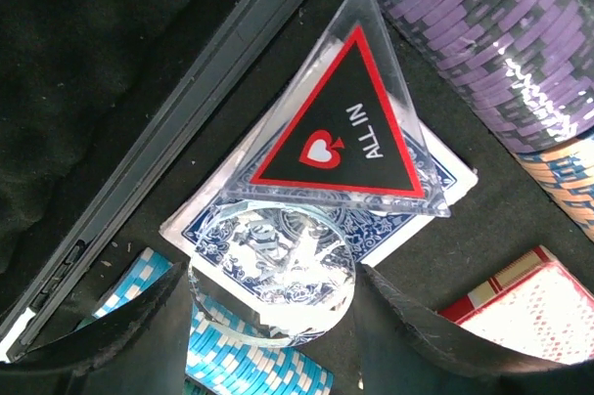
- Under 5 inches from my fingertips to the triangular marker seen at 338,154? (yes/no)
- Yes.
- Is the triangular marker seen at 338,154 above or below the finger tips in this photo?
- Above.
